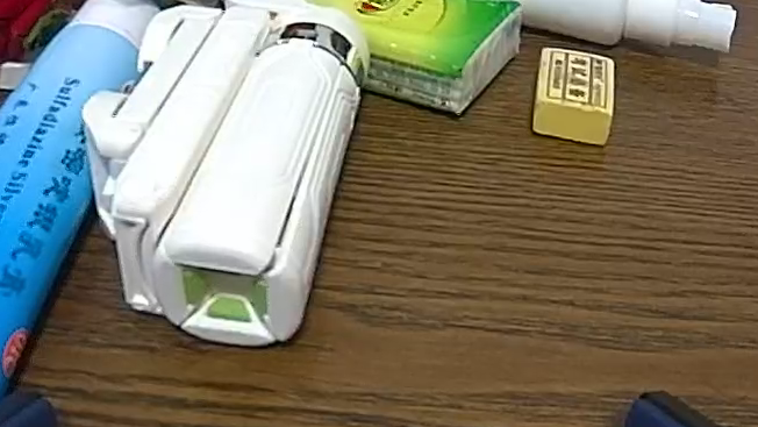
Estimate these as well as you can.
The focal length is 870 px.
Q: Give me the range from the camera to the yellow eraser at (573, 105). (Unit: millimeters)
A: about 225 millimeters
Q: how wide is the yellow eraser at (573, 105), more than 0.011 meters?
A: yep
